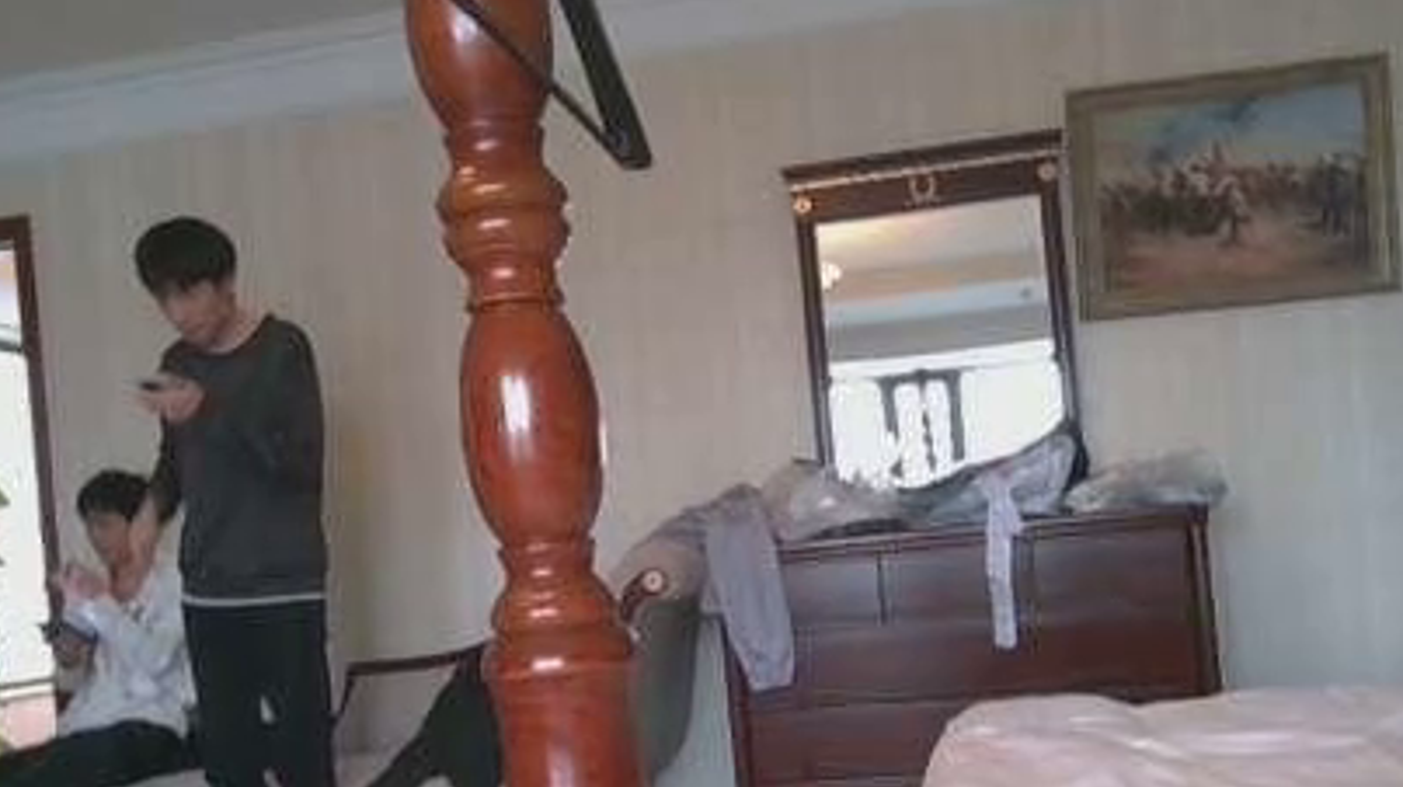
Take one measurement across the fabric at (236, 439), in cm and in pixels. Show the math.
True span ≈ 55.2 cm
Edge pixels: (234, 350), (240, 601)
Span in the image = √((240 − 234)² + (601 − 350)²) = 251 px
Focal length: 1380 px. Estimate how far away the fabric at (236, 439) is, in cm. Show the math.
Distance from the camera = focal length × true span / span in the image = 1380 × 55.2 / 251 = 303.5 cm
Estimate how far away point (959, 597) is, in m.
3.272
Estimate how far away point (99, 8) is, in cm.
375.3
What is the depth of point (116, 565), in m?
3.924
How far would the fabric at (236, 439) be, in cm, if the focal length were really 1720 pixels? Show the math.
Distance from the camera = focal length × true span / span in the image = 1720 × 55.2 / 251 = 378.3 cm
